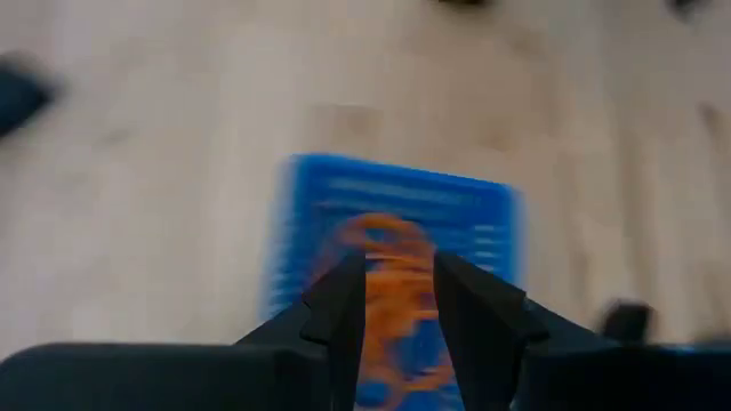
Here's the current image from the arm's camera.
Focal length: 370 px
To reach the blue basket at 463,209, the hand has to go right.
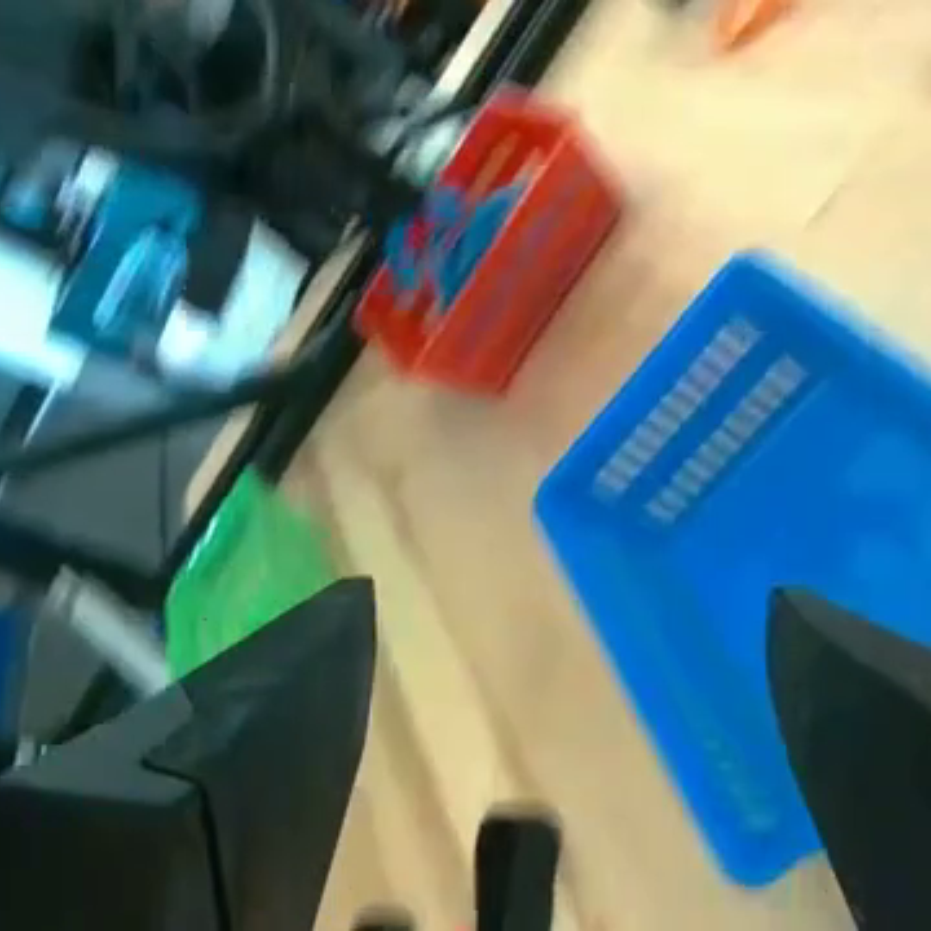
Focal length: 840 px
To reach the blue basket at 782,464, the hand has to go right.
